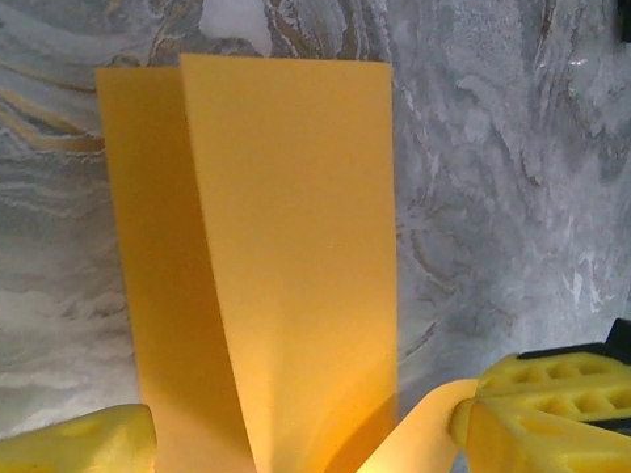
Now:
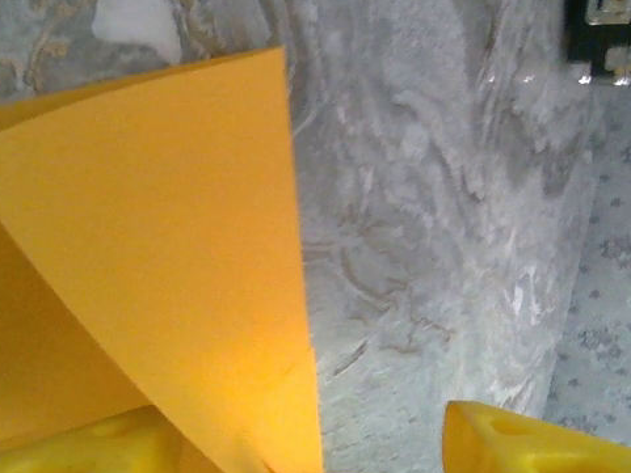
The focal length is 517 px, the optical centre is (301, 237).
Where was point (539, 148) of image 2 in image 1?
[595, 131]
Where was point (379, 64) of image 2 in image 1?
[443, 51]
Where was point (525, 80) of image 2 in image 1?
[578, 63]
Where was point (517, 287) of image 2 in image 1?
[576, 273]
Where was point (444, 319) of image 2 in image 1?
[506, 303]
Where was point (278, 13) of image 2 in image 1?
[353, 5]
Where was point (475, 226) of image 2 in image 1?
[534, 210]
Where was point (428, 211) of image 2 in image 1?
[490, 195]
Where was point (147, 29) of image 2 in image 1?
[243, 24]
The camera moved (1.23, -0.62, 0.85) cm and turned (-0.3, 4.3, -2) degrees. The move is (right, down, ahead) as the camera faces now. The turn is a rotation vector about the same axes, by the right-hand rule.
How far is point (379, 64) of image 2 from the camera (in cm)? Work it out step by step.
Same point in image 1: (443, 51)
Lens distortion: small
With the camera's turn undone = (443, 51) rotated by (0.3, -4.3, 2) degrees = (409, 56)
Parallax in x = 409 - 379 = 30 px
Pixels from centre = 409 - 301 = 108 px
Depth = (focal length × move right - pixels from centre × move ahead) / parallax = (517 × 1.23 - 108 × 0.85) / 30 = (635.91 - 91.8) / 30 = 544.11 / 30 = 18.1 cm
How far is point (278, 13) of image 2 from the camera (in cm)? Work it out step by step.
Same point in image 1: (353, 5)
Lens distortion: small
With the camera's turn undone = (353, 5) rotated by (0.3, -4.3, 2) degrees = (322, 4)
Parallax in x = 322 - 278 = 44 px
Pixels from centre = 322 - 301 = 21 px
Depth = (focal length × move right - pixels from centre × move ahead) / parallax = (517 × 1.23 - 21 × 0.85) / 44 = (635.91 - 17.85) / 44 = 618.06 / 44 = 14.0 cm
